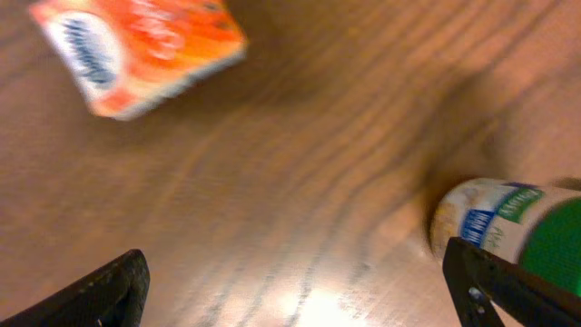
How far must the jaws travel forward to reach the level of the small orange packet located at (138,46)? 6.5 cm ahead.
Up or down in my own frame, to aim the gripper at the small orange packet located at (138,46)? Move the gripper up.
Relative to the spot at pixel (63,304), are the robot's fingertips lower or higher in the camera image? The robot's fingertips are higher in the camera image.
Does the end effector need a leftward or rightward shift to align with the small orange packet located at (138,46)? Left, judging by the image.
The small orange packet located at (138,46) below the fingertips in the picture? No.
